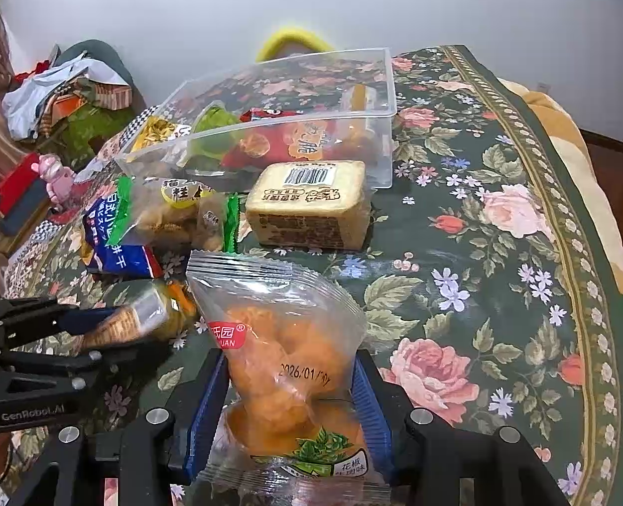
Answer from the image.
[request] Please tell me the depth of the surface at [288, 347] as seen from the camera. Give it in cm.
[reply] 9.4 cm
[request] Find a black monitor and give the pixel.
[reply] not in view
